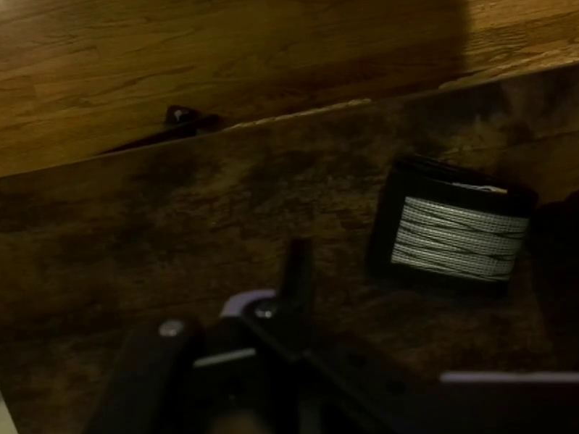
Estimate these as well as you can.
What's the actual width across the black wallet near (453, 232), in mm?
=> Approximately 114 mm.
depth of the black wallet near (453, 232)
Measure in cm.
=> Approximately 40.4 cm.
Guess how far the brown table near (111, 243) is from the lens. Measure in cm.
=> Approximately 43.0 cm.
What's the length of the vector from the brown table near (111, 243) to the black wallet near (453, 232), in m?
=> Approximately 0.274 m.
